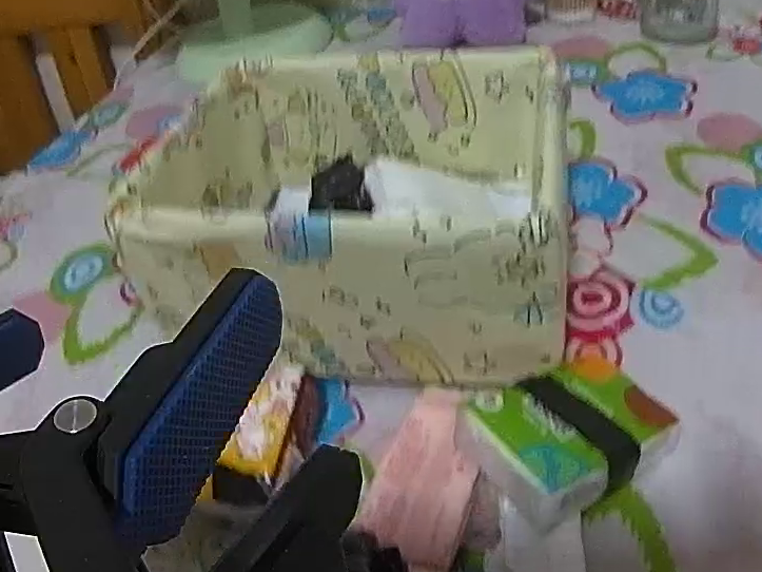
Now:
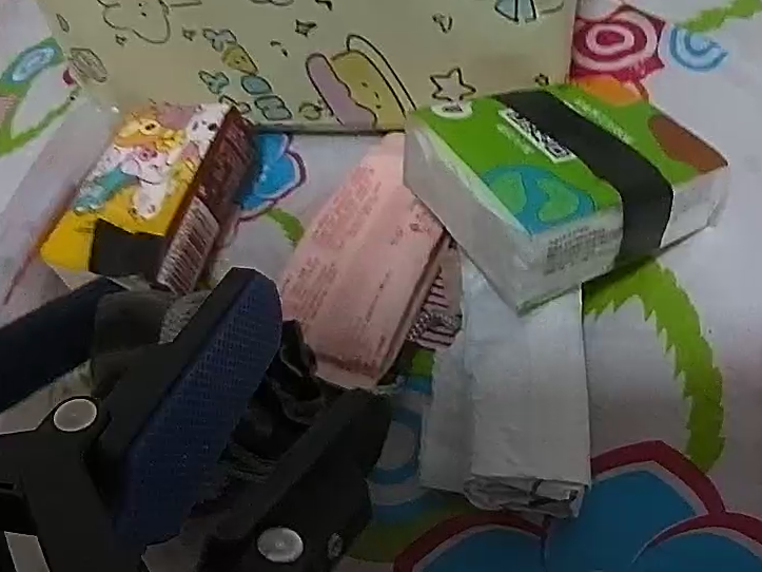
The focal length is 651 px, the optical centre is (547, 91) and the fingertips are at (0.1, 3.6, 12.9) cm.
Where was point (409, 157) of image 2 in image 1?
[459, 432]
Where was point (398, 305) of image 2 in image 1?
[454, 523]
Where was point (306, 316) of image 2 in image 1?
[390, 534]
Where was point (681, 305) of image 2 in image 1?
[646, 514]
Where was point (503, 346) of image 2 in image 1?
[531, 552]
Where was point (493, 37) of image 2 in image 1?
[512, 335]
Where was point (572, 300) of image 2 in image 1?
[575, 521]
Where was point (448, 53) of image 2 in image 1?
[477, 343]
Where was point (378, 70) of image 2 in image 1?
[423, 350]
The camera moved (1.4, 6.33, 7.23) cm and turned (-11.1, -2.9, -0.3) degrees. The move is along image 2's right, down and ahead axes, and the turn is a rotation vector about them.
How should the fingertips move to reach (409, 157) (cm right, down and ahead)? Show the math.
Match in image 1: (459, 432)
Lens distortion: too large to triangulate
Depth ≈ 16.3 cm
Right of the camera = (x - centre x) × depth / focal length = (409 - 547) × 16.3 / 651 = -3.5 cm
Down from the camera = (y - centre y) × depth / focal length = (157 - 91) × 16.3 / 651 = 1.7 cm
Offset = (right, down, depth) - fingertips = (-3.5, 1.7, 16.3) - (0.1, 3.6, 12.9) = (-3.6, -1.9, 3.4) cm
Between the fingers? no
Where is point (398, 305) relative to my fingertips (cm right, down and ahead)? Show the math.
Match in image 1: (454, 523)
Lens distortion: too large to triangulate
Depth ≈ 15.7 cm
Right of the camera ≈ -3.8 cm
Down from the camera ≈ 5.5 cm
Offset = (right, down, depth) - fingertips = (-3.8, 5.5, 15.7) - (0.1, 3.6, 12.9) = (-3.9, 1.9, 2.8) cm
Between the fingers? no
